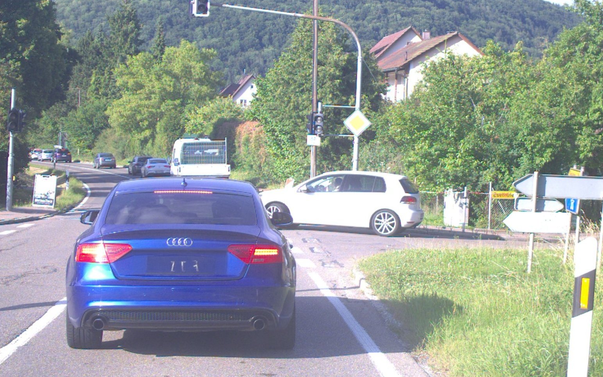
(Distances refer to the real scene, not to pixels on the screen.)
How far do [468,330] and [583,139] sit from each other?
24519 mm

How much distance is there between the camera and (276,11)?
3897cm

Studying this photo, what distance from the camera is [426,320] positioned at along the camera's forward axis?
1252 cm

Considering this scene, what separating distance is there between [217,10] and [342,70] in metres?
22.5

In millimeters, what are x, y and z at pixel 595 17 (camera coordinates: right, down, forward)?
(8102, -4687, 36850)

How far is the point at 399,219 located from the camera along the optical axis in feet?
100

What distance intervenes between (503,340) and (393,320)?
9.93 ft

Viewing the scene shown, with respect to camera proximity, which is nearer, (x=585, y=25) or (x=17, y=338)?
(x=17, y=338)

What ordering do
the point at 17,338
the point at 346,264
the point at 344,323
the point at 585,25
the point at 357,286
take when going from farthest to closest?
the point at 585,25, the point at 346,264, the point at 357,286, the point at 344,323, the point at 17,338

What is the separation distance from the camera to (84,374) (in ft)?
31.7

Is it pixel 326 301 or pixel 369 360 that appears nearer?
pixel 369 360

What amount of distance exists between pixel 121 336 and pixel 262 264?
1.19m

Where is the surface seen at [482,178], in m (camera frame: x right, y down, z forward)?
(4.82, -0.28, 35.63)

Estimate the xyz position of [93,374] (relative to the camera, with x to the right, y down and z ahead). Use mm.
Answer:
(-1492, 1327, 9604)

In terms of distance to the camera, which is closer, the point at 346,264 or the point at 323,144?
the point at 346,264

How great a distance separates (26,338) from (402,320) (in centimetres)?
396

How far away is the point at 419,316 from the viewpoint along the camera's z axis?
43.8 ft

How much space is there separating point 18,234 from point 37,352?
1916cm

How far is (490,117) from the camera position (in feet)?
120

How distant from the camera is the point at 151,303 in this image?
31.8 ft

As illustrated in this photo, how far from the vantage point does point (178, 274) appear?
9.89 m

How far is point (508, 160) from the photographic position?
3563 cm

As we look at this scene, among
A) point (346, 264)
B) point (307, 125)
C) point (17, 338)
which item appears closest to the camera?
point (17, 338)
